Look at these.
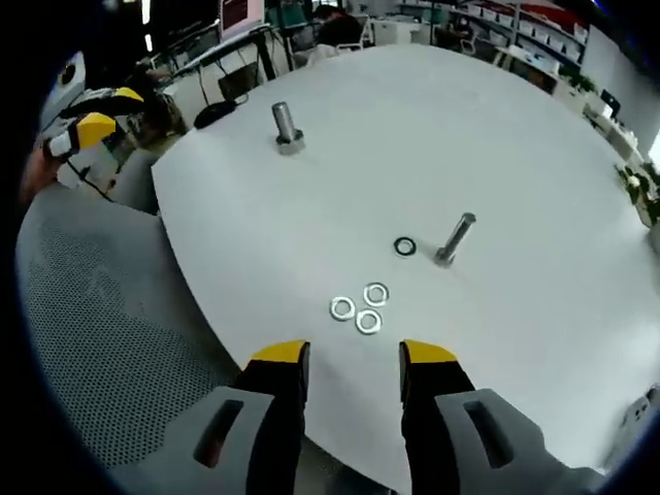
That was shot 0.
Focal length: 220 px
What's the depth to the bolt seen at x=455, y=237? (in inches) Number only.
5.3
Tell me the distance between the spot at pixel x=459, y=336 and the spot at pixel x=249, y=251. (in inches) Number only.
7.7
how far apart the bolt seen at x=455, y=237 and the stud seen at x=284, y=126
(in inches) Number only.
8.7
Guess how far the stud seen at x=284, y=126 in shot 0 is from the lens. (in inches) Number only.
8.9
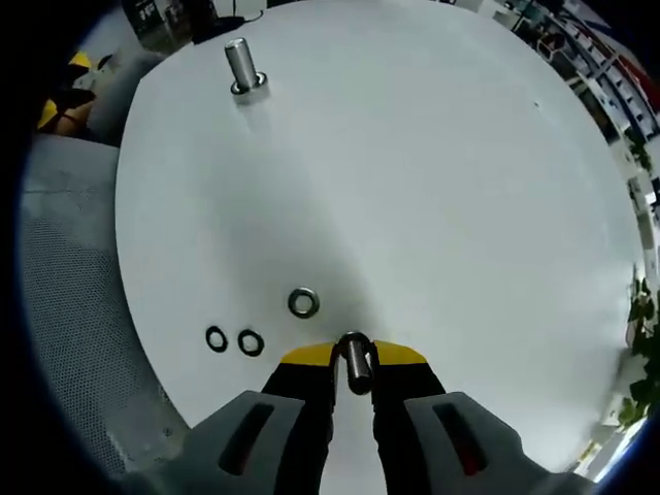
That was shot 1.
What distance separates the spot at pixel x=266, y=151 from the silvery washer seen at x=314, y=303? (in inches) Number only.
4.7
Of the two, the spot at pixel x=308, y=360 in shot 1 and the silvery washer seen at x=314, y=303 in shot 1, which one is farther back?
silvery washer seen at x=314, y=303 in shot 1
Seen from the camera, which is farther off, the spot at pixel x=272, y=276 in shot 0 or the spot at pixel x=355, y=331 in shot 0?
spot at pixel x=272, y=276 in shot 0
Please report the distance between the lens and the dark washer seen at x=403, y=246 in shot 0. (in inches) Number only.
7.0
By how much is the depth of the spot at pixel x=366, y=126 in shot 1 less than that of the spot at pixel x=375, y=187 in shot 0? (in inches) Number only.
2.1
